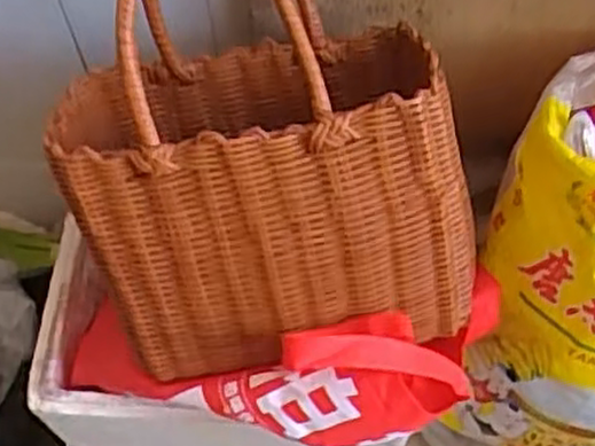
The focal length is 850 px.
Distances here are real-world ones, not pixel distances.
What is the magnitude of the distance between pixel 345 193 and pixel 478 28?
0.197 metres

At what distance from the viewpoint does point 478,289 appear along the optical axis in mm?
683

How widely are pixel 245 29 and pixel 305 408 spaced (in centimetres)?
32.4

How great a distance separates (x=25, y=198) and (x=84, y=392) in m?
0.378

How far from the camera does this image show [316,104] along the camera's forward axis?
1.843ft

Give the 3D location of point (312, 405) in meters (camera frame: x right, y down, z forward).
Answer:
(0.011, 0.134, 0.626)

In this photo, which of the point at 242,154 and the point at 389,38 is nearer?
the point at 242,154

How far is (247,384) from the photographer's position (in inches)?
25.45

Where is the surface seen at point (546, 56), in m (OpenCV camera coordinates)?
(0.201, -0.135, 0.678)

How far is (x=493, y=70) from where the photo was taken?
69.7 centimetres

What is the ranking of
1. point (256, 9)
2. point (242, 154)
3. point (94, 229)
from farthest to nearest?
point (256, 9) → point (94, 229) → point (242, 154)

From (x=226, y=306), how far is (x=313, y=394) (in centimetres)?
9.1

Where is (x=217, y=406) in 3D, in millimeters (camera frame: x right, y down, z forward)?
(-61, 140, 660)

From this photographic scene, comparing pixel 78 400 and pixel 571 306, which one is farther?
pixel 78 400

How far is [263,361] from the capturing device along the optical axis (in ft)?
2.159

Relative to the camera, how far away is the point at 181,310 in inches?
25.37

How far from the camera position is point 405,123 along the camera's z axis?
548 mm

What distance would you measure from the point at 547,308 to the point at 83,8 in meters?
0.468

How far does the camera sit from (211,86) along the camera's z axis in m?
0.705

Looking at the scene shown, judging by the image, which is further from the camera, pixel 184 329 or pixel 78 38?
pixel 78 38

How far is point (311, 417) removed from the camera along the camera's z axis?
2.073 ft

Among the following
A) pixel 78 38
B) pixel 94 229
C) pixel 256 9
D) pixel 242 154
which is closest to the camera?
pixel 242 154

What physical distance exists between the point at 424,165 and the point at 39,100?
1.618 ft
